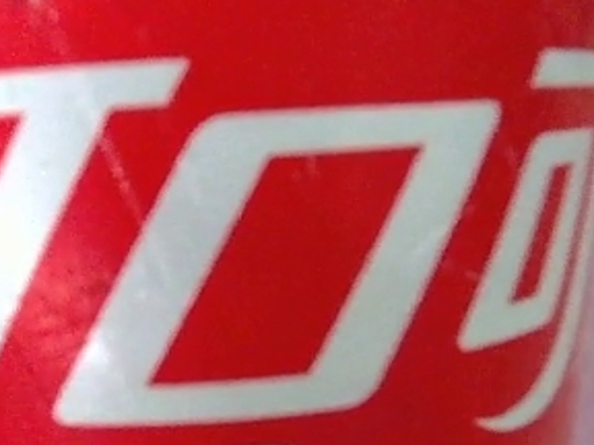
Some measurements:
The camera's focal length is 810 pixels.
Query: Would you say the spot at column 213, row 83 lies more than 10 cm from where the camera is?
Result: no
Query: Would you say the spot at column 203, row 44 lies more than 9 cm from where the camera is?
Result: no
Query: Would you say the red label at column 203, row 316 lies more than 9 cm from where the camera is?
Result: no
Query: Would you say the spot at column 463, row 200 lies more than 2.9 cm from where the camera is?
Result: yes
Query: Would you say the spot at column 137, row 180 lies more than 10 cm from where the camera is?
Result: no
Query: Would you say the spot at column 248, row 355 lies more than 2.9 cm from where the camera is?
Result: yes
